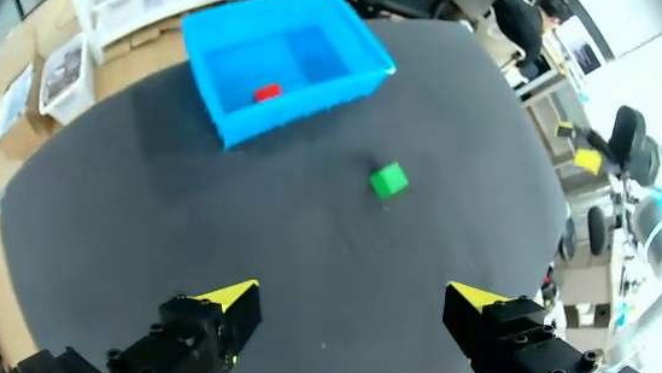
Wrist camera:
Edge to edge, how wide is the green cube seen at x=388, y=180? (in inches) Digits only.
Answer: 1.7
the depth at the red cube seen at x=267, y=93? (in inches) Digits only.
Answer: 10.3
What's the distance to the blue plastic box from the camera position? (in inches) Digits only.
Answer: 10.8
